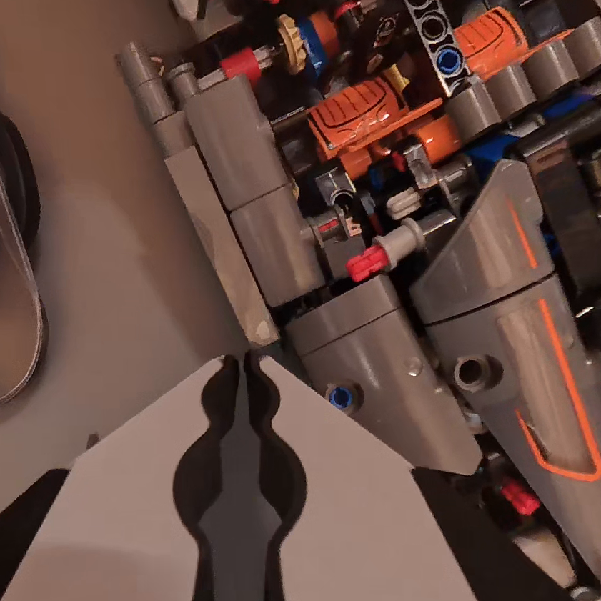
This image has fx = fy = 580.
Q1. Please tell me the depth of pixel [408, 471] as seen from the camera.
(A) 9 cm
(B) 29 cm
(C) 20 cm
(D) 14 cm
A1. (A) 9 cm

Q2. Could you check if pixel [431, 224] is closer to the camera than 23 cm?
(A) No
(B) Yes
A2. (B) Yes

Q3. Pixel [338, 258] and pixel [394, 577]: which is further from the camera?
(A) pixel [338, 258]
(B) pixel [394, 577]
A3. (A) pixel [338, 258]

Q4. Determine the distance from pixel [431, 224] to pixel [338, 258].
(A) 9 cm
(B) 4 cm
(C) 2 cm
A4. (C) 2 cm

